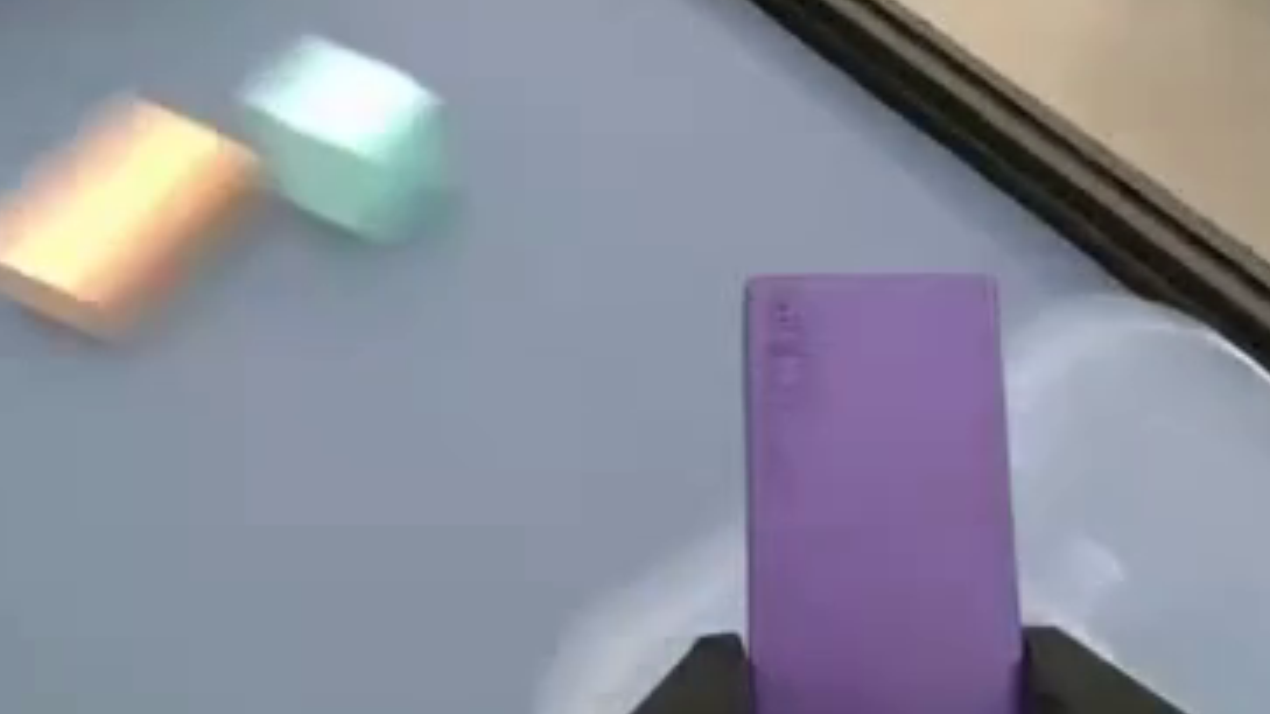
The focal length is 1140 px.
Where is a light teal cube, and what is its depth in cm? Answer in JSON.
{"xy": [348, 134], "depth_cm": 27.6}
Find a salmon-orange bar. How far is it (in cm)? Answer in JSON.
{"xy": [92, 236], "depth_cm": 26.0}
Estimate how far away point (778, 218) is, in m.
0.319
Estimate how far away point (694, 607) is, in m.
0.246
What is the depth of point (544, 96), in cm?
33.6
